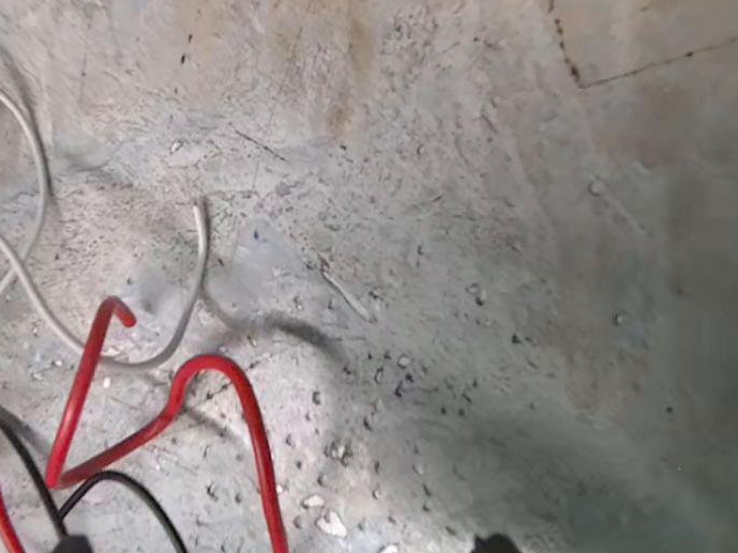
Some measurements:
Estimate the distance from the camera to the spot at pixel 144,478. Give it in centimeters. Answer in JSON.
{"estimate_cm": 16.0}
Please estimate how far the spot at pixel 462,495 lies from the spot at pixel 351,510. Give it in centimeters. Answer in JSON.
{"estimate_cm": 2.2}
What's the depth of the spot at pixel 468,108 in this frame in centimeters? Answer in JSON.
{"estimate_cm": 13.2}
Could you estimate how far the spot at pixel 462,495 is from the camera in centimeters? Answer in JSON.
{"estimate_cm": 14.3}
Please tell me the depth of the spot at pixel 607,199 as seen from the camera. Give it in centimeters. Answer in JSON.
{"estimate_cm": 12.9}
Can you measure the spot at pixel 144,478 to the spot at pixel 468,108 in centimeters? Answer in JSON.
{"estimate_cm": 10.1}
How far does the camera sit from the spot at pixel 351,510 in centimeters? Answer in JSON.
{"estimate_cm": 14.9}
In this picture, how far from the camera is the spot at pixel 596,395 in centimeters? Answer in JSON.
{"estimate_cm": 13.4}
